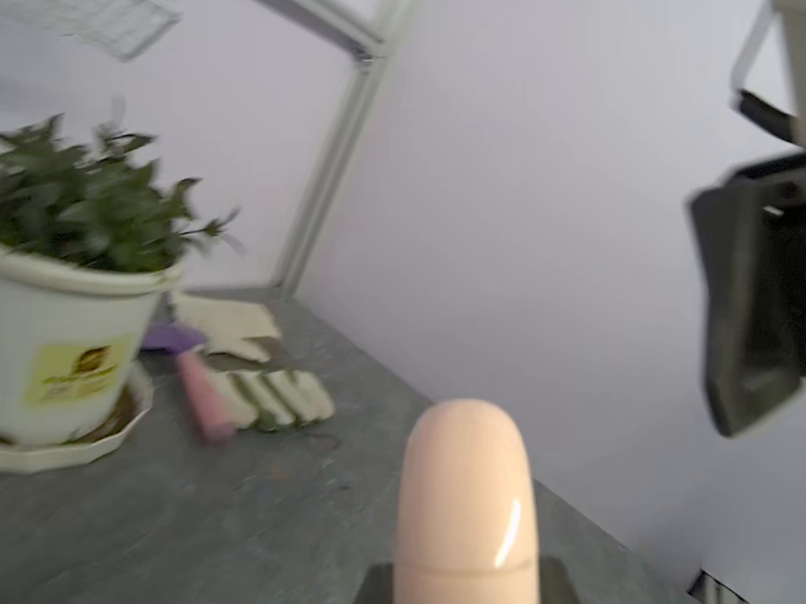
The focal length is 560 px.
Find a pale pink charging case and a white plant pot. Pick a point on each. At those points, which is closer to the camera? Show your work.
Pale pink charging case: at (467, 587), depth ≈ 6.9 cm
White plant pot: at (25, 332), depth ≈ 35.4 cm
Depths: 6.9 < 35.4
Closer to the camera: pale pink charging case
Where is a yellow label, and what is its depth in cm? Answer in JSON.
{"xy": [74, 370], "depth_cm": 38.4}
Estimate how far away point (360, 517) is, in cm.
48.7
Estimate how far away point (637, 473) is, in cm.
73.0
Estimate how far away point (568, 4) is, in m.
0.760
